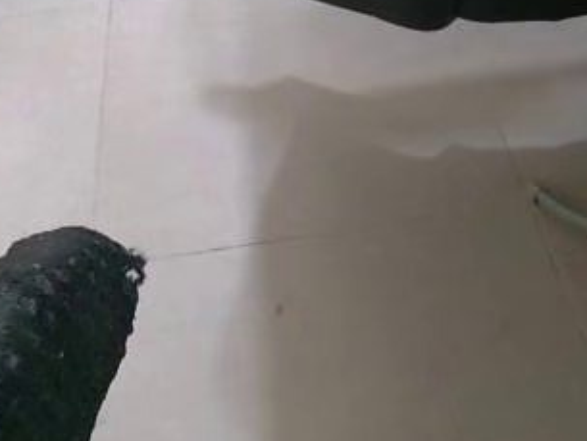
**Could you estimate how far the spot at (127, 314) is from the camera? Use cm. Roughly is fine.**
Its depth is about 10 cm.

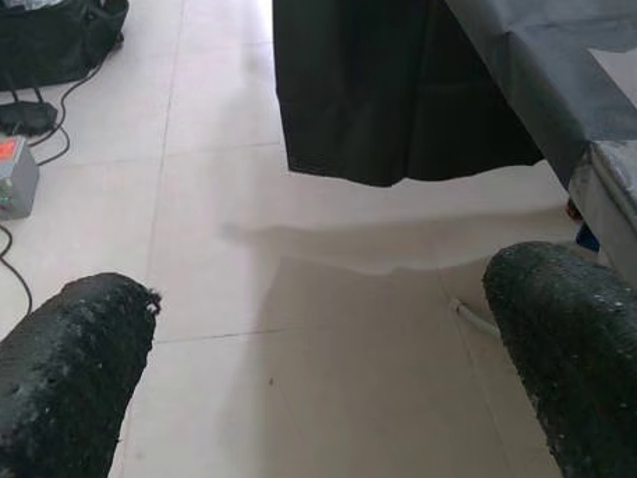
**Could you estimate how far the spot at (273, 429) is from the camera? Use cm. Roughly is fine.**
Its depth is about 87 cm.

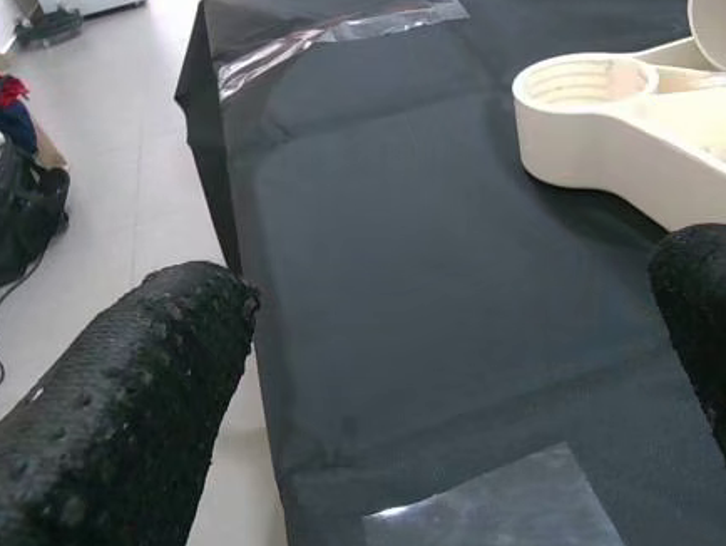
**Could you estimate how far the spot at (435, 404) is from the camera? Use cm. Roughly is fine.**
Its depth is about 21 cm.

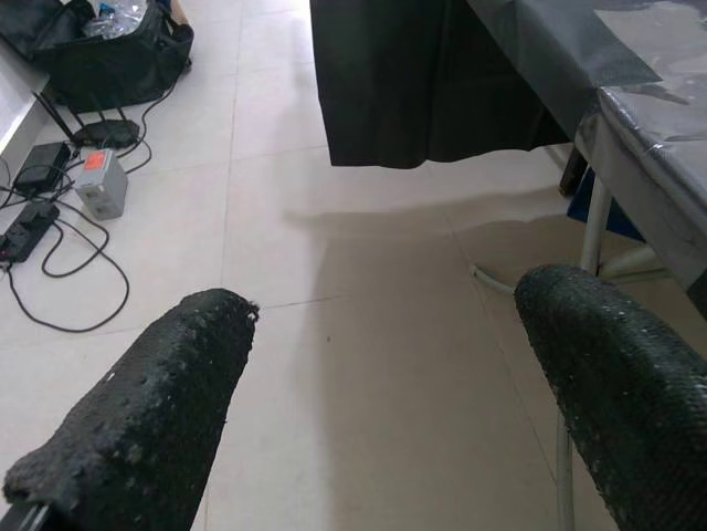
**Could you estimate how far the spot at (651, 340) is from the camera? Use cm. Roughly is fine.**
Its depth is about 7 cm.

